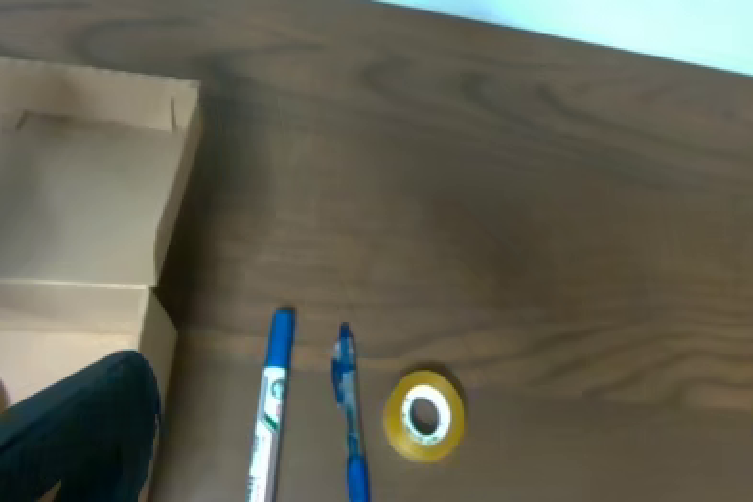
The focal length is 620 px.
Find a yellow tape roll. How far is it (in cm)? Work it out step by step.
Pixel: (428, 445)
Edge pixels: (424, 370), (424, 460)
Size in pixels = 460 - 370 = 90 px
True size ~ 5.8 cm
Depth = focal length * true size / size in pixels = 620 * 5.8 / 90 = 40.0 cm
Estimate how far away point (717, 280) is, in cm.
54.4
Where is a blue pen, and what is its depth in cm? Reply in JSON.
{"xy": [342, 355], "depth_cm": 44.2}
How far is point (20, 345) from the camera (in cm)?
39.9
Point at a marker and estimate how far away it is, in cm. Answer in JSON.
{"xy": [265, 443], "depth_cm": 39.6}
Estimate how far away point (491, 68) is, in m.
0.599
